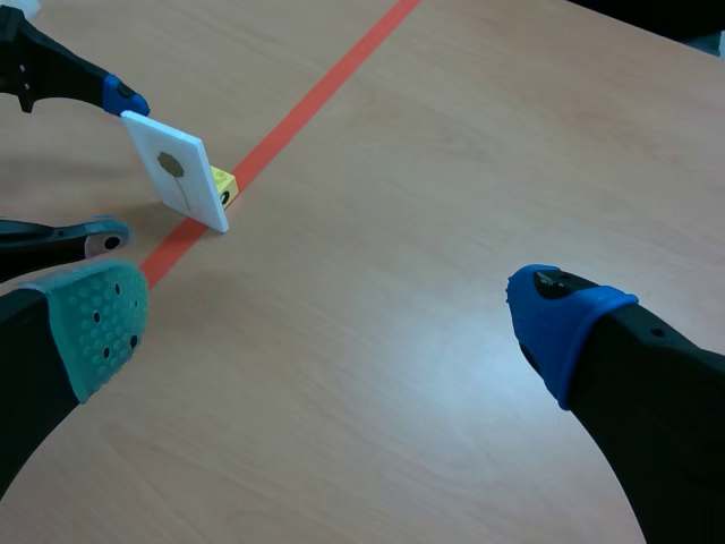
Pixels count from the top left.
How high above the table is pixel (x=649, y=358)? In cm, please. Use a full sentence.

Measured up from the table, pixel (x=649, y=358) is at 22.1 cm.

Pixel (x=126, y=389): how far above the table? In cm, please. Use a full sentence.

Measured up from the table, pixel (x=126, y=389) is at 0.0 cm.

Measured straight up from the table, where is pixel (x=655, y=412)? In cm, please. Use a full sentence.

Relative to the table, the height of pixel (x=655, y=412) is 21.8 cm.

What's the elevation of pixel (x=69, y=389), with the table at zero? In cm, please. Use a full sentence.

Relative to the table, the height of pixel (x=69, y=389) is 19.6 cm.

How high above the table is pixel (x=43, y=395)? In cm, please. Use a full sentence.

Pixel (x=43, y=395) is 20.2 cm above the table.

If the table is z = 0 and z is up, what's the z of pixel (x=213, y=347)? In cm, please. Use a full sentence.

Relative to the table, the height of pixel (x=213, y=347) is 0.0 cm.

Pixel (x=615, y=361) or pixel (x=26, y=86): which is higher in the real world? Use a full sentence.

Of pixel (x=615, y=361) and pixel (x=26, y=86), pixel (x=615, y=361) is higher.

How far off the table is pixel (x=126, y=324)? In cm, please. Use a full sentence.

Pixel (x=126, y=324) is 18.9 cm above the table.

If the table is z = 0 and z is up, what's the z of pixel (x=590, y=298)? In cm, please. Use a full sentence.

Relative to the table, the height of pixel (x=590, y=298) is 21.2 cm.

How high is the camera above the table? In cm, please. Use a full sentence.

The lens's height over the table is 28.7 cm.

